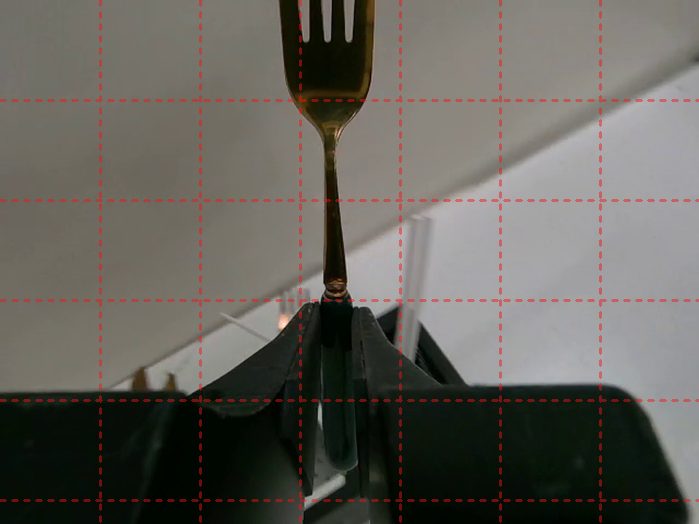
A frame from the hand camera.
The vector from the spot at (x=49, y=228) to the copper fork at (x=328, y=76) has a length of 328 millimetres.
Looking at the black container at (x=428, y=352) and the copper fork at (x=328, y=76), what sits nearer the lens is the copper fork.
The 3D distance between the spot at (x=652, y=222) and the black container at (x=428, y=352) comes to 348 millimetres.
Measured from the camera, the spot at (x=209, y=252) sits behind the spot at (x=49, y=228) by 105 millimetres.
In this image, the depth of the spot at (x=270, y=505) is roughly 70 millimetres.
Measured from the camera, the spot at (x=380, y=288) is 503 millimetres away.
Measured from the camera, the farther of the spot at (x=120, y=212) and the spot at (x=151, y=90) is the spot at (x=120, y=212).
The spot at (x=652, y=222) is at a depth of 479 millimetres.
